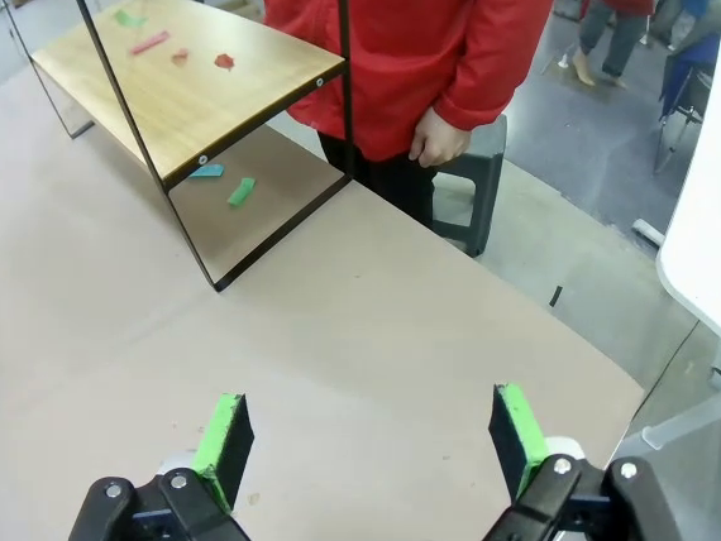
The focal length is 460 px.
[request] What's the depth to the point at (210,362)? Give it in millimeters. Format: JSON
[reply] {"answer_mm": 406}
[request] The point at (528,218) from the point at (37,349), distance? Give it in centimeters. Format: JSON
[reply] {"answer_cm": 154.2}
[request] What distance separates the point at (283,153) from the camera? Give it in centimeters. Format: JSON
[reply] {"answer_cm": 55.8}
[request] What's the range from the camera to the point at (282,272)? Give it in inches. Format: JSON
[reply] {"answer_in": 18.1}
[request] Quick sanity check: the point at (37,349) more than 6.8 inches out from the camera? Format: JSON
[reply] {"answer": true}
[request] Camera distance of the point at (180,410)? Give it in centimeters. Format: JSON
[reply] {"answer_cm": 37.9}
